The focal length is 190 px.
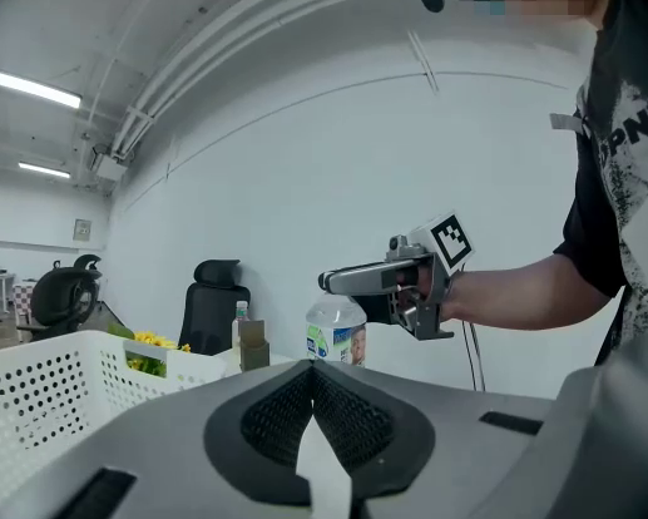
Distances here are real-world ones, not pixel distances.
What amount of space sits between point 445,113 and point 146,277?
3.04 metres

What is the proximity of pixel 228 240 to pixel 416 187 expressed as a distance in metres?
1.11

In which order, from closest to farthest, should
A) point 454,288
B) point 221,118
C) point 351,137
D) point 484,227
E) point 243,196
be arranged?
point 454,288, point 484,227, point 351,137, point 243,196, point 221,118

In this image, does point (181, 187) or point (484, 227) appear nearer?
point (484, 227)

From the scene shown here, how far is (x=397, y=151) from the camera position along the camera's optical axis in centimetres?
79.4

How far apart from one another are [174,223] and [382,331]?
191.8 cm

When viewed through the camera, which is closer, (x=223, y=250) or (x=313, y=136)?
(x=313, y=136)

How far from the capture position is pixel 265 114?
3.730ft

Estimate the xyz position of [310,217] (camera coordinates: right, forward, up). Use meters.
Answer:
(-0.068, 0.936, 0.211)

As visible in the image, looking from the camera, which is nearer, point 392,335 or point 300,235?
point 392,335

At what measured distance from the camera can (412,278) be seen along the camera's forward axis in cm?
21.8

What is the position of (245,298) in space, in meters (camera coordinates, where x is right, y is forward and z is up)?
(-0.408, 0.919, -0.204)

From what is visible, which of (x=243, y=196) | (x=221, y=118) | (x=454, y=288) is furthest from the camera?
(x=221, y=118)

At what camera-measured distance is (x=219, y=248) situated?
1.18 m

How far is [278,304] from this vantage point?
96.7 centimetres

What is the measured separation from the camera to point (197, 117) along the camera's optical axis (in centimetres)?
156.5

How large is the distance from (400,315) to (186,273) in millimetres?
1656

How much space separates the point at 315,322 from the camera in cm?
20.2

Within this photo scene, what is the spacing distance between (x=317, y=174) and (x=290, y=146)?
30.0cm

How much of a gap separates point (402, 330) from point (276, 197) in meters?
0.93

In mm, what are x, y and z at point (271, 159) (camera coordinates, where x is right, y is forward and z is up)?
(-316, 1068, 618)

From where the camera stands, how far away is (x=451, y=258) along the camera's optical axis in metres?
0.20

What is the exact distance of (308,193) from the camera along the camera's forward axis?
0.95 meters
